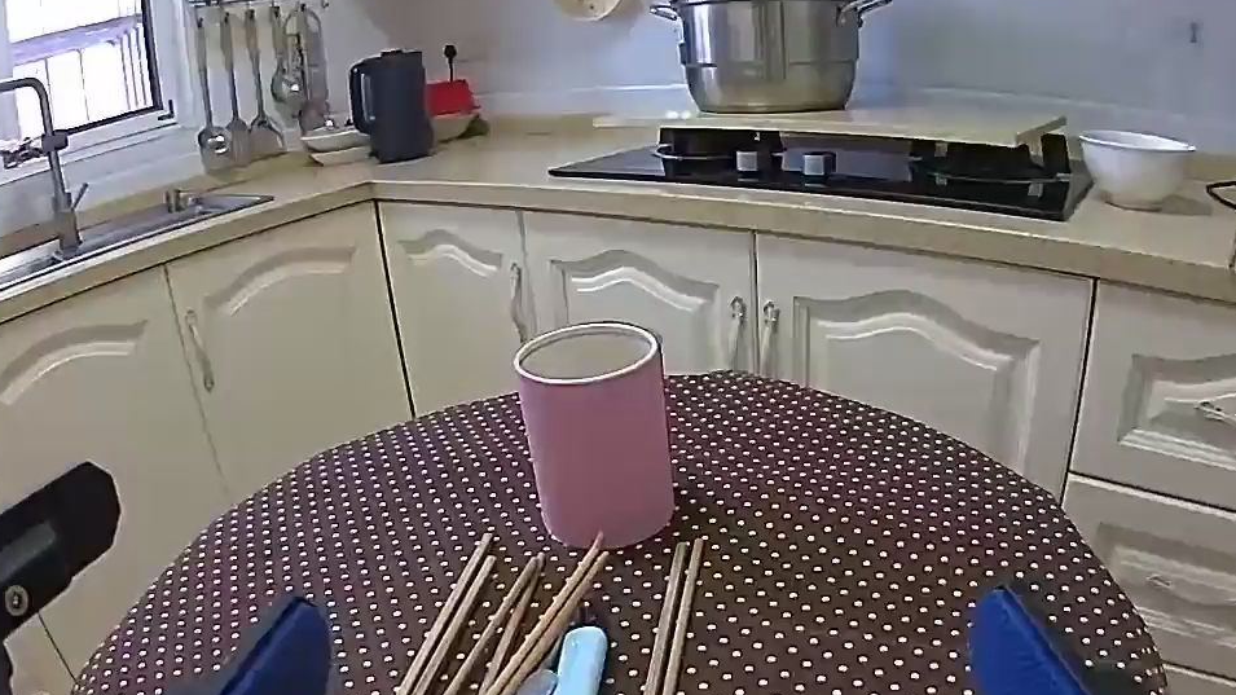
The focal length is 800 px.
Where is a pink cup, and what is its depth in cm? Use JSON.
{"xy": [619, 462], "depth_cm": 44.1}
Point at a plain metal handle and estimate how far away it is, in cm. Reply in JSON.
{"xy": [1209, 409], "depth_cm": 67.4}
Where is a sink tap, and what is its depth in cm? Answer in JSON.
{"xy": [51, 141], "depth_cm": 121.8}
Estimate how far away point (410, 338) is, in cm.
151.8
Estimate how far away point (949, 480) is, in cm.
49.1
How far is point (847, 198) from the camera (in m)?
0.929
